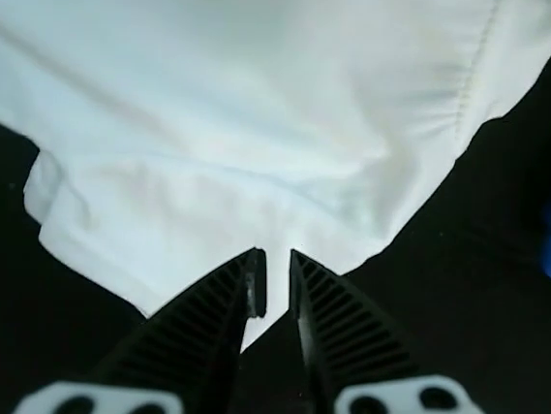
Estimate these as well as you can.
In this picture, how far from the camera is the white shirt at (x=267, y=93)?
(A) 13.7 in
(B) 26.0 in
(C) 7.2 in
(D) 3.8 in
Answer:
(C)
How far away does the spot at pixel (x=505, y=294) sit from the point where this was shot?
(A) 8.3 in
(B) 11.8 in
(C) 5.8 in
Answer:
(A)
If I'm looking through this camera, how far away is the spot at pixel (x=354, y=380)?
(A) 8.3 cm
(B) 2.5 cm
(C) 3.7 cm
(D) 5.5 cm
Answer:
(A)
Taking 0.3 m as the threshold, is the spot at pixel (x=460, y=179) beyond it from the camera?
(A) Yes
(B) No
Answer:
(B)
